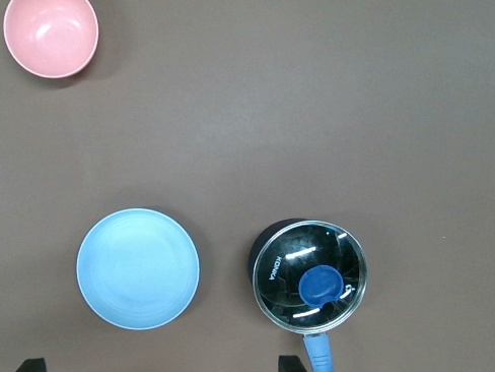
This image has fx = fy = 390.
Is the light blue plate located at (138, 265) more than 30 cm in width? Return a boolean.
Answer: false
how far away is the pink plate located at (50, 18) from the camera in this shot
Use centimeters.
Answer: 60.8
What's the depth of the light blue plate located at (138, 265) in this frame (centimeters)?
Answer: 66.4
